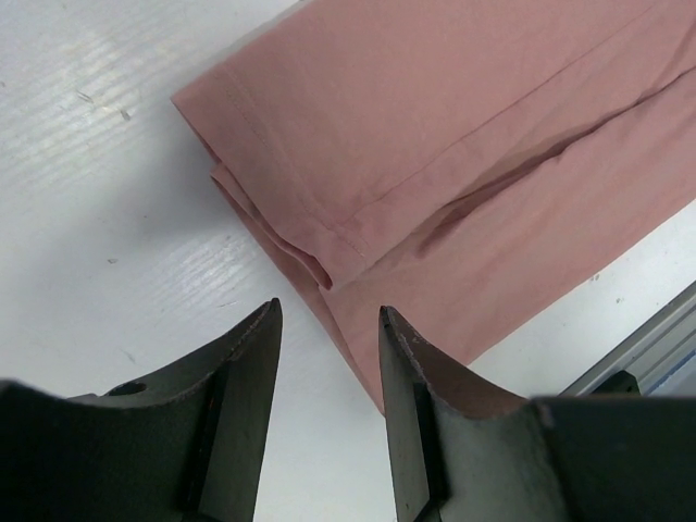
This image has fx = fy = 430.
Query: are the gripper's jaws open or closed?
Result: they're open, with a clear gap between them.
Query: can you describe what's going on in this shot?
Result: a dusty pink piece of fabric with stitched seams lies on a whitish surface that has a few small specks on it. two dark gripper fingers reach in from the bottom, on either side of the cloth's lowest corner. at the lower right there's a strip of something grey past the edge of the surface.
Query: Looking at this photo, what's the depth of the folded hem at <479, 141>? Round it.
Result: 9 inches from the camera.
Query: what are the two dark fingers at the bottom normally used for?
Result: they're gripper fingers, used for grasping and holding things.
